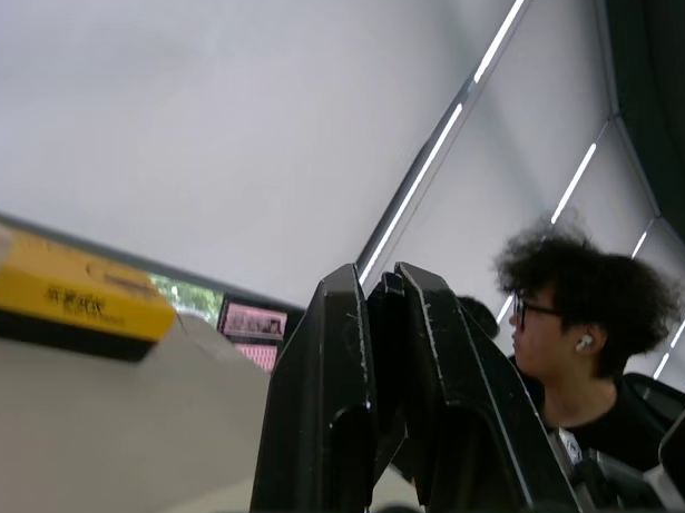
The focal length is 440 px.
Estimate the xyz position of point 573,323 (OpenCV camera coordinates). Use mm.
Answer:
(424, 123, 809)

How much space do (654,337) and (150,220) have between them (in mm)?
954

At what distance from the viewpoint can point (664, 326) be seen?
0.777 metres

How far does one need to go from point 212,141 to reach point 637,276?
84.6 centimetres

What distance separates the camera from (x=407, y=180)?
51.58 inches

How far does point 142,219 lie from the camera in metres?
0.828

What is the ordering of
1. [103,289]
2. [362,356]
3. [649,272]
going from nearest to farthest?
[362,356] → [103,289] → [649,272]

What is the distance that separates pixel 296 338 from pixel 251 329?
0.907 metres

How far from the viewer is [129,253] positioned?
82.6 centimetres

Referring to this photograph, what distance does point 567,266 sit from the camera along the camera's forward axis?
82.1 cm

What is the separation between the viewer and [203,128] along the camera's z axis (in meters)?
0.856

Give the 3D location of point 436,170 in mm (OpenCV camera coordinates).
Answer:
(287, -265, 1354)

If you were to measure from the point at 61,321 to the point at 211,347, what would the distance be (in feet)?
0.918

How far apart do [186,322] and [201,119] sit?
39.0cm

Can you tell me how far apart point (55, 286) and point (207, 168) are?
0.531 m

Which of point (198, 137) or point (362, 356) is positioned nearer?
point (362, 356)

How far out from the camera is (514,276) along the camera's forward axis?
0.862 metres

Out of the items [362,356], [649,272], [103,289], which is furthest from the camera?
[649,272]

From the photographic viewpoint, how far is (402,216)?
132.4 centimetres

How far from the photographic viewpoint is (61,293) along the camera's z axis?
417 millimetres

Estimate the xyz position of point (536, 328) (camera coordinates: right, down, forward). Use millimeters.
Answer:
(369, 138, 839)

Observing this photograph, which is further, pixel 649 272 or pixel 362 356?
pixel 649 272
